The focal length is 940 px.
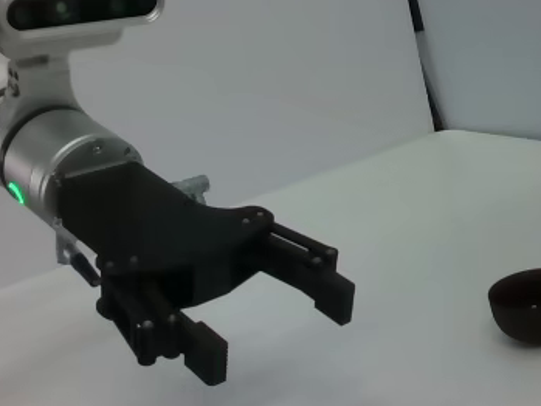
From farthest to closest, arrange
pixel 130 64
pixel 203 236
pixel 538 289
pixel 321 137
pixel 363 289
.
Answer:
pixel 321 137, pixel 130 64, pixel 363 289, pixel 538 289, pixel 203 236

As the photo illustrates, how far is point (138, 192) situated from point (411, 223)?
1.189ft

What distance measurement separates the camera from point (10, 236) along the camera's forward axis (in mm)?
875

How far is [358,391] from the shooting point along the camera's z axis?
0.514 metres

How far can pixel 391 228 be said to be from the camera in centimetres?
76.4

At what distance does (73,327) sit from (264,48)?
360mm

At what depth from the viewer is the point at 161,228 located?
1.395ft

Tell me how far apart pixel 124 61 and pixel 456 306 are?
443mm

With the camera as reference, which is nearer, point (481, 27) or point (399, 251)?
point (399, 251)

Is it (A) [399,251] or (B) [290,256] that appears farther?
(A) [399,251]

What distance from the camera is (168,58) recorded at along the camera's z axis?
90.7 cm

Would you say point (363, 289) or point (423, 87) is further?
point (423, 87)

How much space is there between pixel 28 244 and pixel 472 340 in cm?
48.4

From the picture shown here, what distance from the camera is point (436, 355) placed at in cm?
53.0

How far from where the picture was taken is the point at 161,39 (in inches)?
35.49

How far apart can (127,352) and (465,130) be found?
0.516 m

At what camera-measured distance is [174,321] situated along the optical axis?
1.261ft

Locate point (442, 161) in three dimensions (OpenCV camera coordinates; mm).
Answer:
(172, -41, 927)

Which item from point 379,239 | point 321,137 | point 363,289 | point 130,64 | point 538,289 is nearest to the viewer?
point 538,289

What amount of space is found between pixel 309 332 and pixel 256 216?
0.612ft

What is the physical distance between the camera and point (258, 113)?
958 mm

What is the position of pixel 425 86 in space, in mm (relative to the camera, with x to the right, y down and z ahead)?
(173, -131, 1036)

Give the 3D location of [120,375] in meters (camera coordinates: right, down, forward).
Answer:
(-0.096, 0.111, 0.620)
